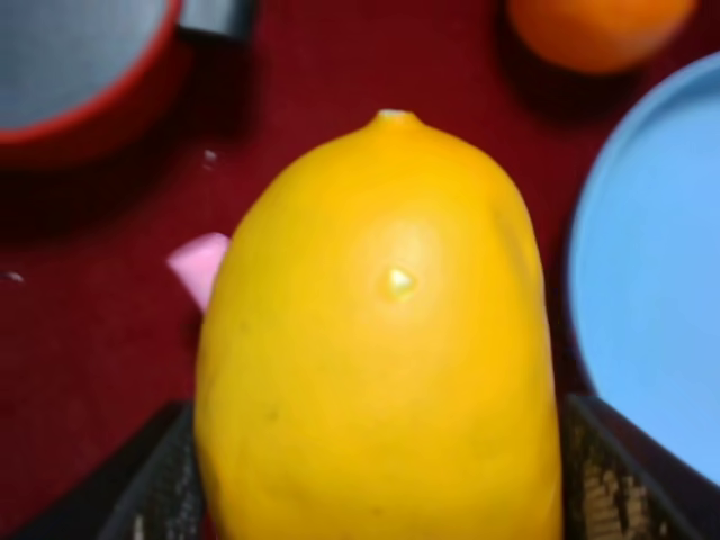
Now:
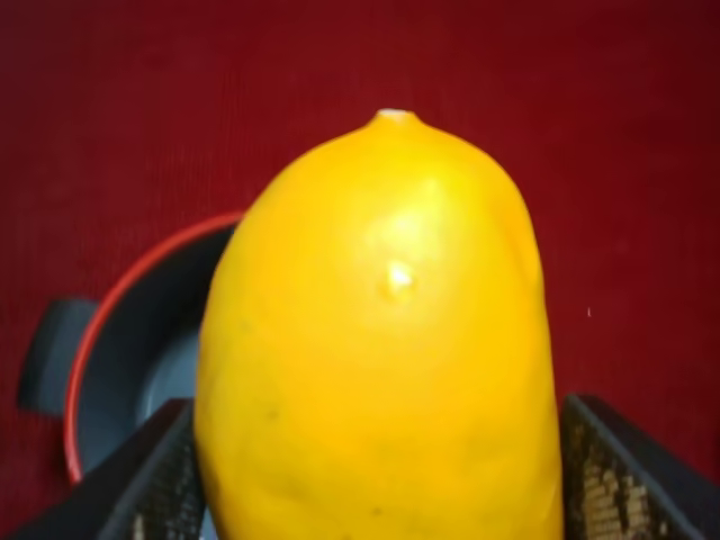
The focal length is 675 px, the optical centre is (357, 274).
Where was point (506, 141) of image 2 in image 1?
out of view
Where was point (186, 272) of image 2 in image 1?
out of view
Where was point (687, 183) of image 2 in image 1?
out of view
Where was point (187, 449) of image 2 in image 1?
on the gripper
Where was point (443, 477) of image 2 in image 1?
moved
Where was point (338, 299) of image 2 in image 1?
moved
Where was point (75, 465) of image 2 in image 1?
out of view
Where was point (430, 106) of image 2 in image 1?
out of view
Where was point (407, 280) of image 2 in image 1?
moved
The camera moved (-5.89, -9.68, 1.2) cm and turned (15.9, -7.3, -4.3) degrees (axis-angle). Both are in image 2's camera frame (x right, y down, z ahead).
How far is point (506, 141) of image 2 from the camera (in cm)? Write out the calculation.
Match in image 1: out of view, so can't triangulate
Estimated depth ≈ 34.8 cm
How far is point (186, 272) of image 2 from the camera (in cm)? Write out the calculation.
Match in image 1: out of view, so can't triangulate
Estimated depth ≈ 27.8 cm
